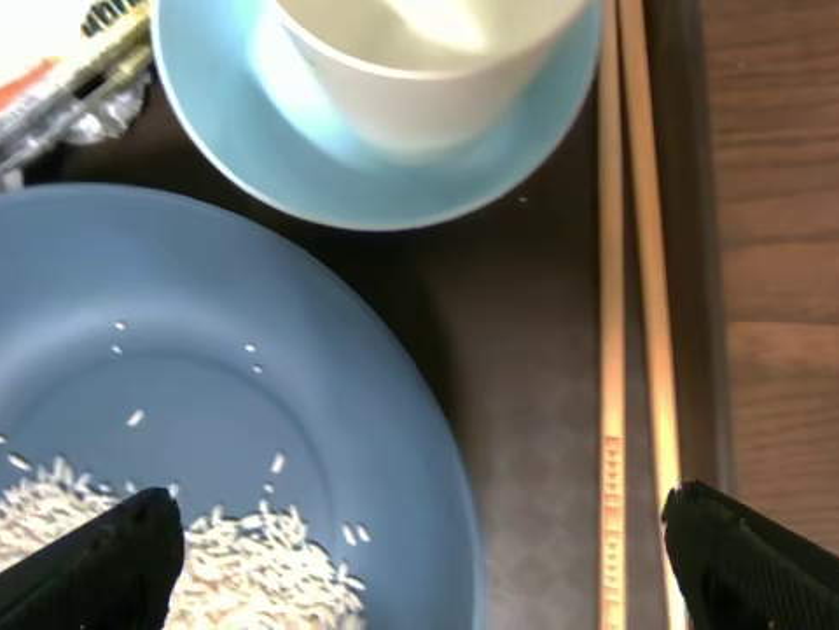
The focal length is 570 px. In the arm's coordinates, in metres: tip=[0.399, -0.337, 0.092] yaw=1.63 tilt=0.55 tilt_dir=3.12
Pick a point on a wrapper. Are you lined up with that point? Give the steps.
Wrapper: pixel (7, 88)
Going straight down, the gripper lands at: (405, 462)
Gap right in the picture ≈ -0.118 m
Gap up in the picture ≈ 0.106 m
Picture right, in the arm's axes = (cos(yaw), sin(yaw)) = (cos(1.63), sin(1.63)) = (-0.059, 0.998)
Picture up, in the arm's axes = (-sin(yaw), cos(yaw)) = (-0.998, -0.059)
Move = gap right × picture right + gap up × picture up = -0.118 × (-0.059, 0.998) + 0.106 × (-0.998, -0.059) = (-0.099, -0.124) m
New position = tip + move = (0.399, -0.337) + (-0.099, -0.124) = (0.300, -0.461) m
Length of the move = √((-0.099)² + (-0.124)²) = 0.159 m
Lined up (within 0.02 m)? 0.159 ≥ 0.02, so no
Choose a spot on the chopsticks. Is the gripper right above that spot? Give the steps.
Chopsticks: pixel (610, 350)
Going straight down, the gripper lands at: (405, 462)
Gap right in the picture ≈ 0.067 m
Gap up in the picture ≈ 0.031 m
Picture right, in the arm's axes = (cos(yaw), sin(yaw)) = (cos(1.63), sin(1.63)) = (-0.059, 0.998)
Picture up, in the arm's axes = (-sin(yaw), cos(yaw)) = (-0.998, -0.059)
Move = gap right × picture right + gap up × picture up = 0.067 × (-0.059, 0.998) + 0.031 × (-0.998, -0.059) = (-0.035, 0.065) m
New position = tip + move = (0.399, -0.337) + (-0.035, 0.065) = (0.364, -0.272) m
Length of the move = √((-0.035)² + 0.065²) = 0.074 m
Lined up (within 0.02 m)? 0.074 ≥ 0.02, so no
